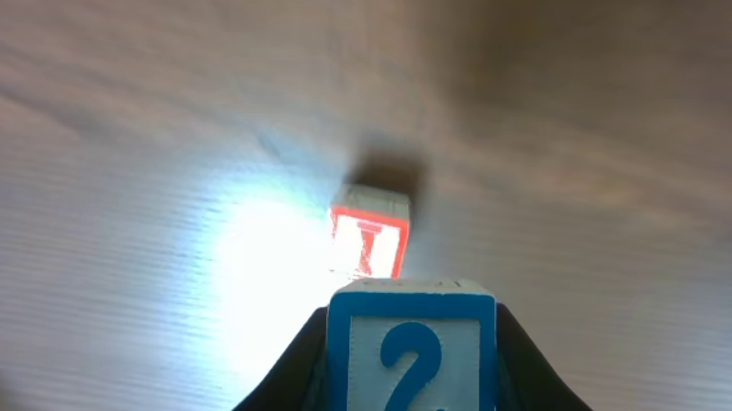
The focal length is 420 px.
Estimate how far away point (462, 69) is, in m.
0.158
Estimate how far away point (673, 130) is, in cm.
16.5
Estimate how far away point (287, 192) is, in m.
0.171
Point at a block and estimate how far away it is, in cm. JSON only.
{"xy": [411, 329], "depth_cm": 7.6}
